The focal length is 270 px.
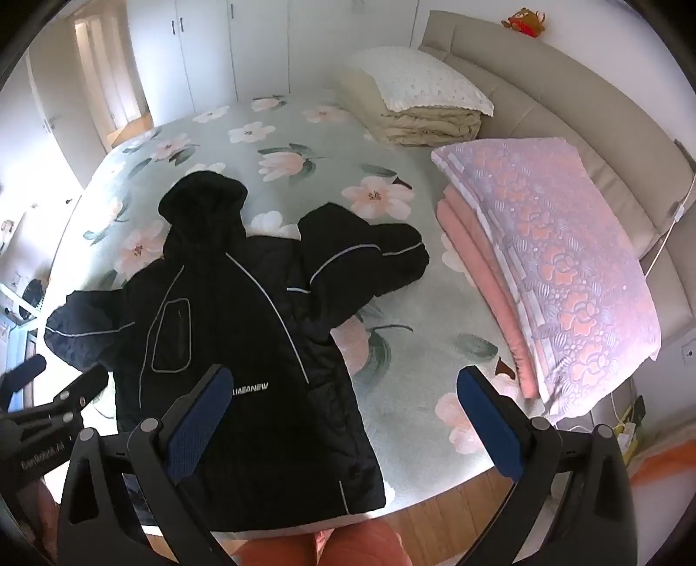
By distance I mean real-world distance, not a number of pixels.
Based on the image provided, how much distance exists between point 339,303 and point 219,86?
2.05 m

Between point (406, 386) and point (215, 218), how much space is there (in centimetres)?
61.8

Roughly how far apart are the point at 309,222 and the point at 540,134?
3.020 ft

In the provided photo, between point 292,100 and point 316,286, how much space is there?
118.5 cm

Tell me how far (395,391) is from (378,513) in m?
0.26

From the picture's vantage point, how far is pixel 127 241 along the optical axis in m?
0.62

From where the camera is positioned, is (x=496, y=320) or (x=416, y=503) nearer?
(x=416, y=503)

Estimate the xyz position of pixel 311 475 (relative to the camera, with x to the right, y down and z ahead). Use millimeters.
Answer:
(-61, 329, 389)

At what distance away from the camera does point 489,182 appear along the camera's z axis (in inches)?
20.02

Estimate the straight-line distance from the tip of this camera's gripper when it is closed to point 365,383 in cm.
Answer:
40.9

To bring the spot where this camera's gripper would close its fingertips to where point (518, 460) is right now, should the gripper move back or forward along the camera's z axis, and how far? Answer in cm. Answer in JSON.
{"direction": "back", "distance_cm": 7.2}

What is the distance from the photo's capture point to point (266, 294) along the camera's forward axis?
0.56 meters

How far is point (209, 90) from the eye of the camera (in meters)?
1.41

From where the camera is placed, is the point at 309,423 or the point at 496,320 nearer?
the point at 309,423

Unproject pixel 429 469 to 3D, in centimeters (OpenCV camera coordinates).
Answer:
(16.8, 35.9, 42.6)

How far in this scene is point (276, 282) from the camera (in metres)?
0.58

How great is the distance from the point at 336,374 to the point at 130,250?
0.71m

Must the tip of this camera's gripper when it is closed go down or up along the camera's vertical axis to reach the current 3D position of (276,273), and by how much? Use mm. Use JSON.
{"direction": "up", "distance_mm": 75}

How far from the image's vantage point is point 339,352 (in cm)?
51.7

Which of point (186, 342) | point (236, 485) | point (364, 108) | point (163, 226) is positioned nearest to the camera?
point (236, 485)

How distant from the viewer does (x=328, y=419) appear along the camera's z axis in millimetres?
447

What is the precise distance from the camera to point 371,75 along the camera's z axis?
835 millimetres

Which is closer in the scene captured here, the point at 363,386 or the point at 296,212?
the point at 363,386

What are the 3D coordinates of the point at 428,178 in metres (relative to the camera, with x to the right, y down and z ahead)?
(0.286, -0.389, 0.841)

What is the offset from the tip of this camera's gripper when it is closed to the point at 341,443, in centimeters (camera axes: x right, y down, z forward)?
(-1.0, 23.9, 29.6)

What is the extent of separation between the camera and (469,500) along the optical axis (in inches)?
15.45

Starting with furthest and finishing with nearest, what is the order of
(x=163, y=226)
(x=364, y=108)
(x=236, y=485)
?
(x=364, y=108), (x=163, y=226), (x=236, y=485)
